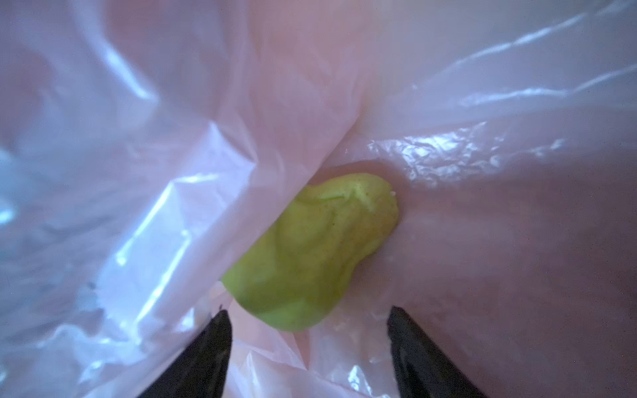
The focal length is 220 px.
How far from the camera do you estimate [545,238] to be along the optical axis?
80 millimetres

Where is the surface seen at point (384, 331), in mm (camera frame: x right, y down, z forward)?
(37, 64, 113)

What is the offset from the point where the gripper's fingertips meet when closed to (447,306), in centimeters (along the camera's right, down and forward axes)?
(5.8, -0.6, 0.1)

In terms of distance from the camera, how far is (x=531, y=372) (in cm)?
7.6

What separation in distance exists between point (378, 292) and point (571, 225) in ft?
0.26

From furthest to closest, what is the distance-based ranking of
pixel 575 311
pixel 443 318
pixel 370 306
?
pixel 370 306, pixel 443 318, pixel 575 311

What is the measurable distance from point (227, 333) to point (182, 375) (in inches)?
1.08

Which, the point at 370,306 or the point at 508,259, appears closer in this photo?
the point at 508,259

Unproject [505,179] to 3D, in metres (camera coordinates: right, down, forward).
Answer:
(0.078, -0.006, 0.090)

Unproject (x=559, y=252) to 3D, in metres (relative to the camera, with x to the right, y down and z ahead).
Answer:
(0.086, 0.018, 0.077)

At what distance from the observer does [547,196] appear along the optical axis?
3.20 inches

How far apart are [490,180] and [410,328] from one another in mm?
65

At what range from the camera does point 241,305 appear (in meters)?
0.10

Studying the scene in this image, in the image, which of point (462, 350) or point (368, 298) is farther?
point (368, 298)

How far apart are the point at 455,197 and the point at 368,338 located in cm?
8.0

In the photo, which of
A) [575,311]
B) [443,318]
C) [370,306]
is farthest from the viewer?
[370,306]

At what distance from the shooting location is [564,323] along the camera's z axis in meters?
0.07

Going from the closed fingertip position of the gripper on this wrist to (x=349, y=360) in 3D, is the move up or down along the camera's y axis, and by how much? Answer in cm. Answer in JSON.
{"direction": "down", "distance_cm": 3.4}

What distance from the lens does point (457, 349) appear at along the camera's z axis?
0.301ft

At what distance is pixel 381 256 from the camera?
0.12 metres

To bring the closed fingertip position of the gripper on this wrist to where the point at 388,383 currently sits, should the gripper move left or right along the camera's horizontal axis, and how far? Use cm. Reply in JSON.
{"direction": "right", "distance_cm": 3.6}

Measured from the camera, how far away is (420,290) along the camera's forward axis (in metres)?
0.10

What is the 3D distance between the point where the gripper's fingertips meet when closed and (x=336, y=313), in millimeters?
41

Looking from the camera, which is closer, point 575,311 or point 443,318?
point 575,311

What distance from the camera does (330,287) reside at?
108mm

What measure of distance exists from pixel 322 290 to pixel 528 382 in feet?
0.25
